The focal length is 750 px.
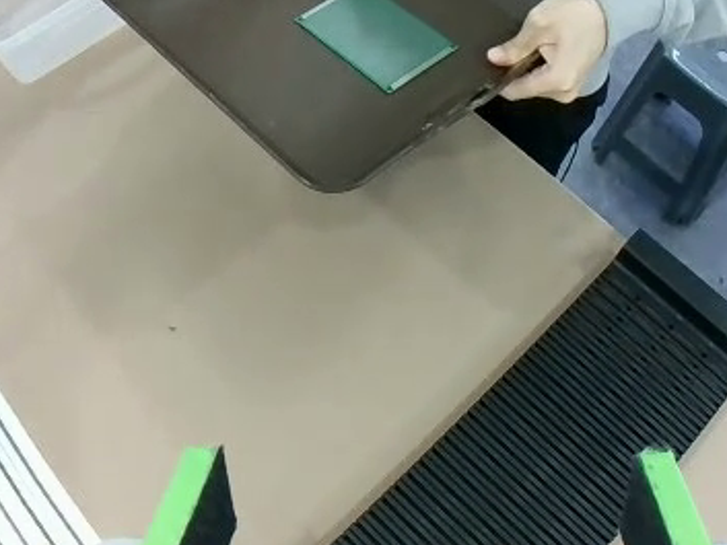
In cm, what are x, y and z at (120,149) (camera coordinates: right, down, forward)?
(-28.4, -14.2, 82.3)

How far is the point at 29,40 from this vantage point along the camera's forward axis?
0.79 metres

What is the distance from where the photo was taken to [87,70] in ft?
2.87

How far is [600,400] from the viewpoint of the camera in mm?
667

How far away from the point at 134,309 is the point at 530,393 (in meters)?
0.40

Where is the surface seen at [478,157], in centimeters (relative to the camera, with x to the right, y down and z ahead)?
(12.7, -12.7, 80.2)

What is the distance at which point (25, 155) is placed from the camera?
2.705 feet

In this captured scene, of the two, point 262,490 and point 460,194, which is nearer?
point 262,490

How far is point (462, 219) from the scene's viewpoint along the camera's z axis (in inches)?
30.34

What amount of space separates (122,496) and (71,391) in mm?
121

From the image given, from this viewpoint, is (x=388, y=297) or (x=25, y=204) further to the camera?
(x=25, y=204)

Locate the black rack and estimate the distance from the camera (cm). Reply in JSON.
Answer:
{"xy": [550, 471], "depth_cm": 64.1}

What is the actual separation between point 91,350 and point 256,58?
1.121ft

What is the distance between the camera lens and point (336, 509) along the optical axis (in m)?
0.65

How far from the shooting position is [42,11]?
0.93 metres

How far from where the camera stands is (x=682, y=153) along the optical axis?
5.745ft

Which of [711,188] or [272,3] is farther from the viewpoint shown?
[711,188]

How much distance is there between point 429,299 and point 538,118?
0.32 m
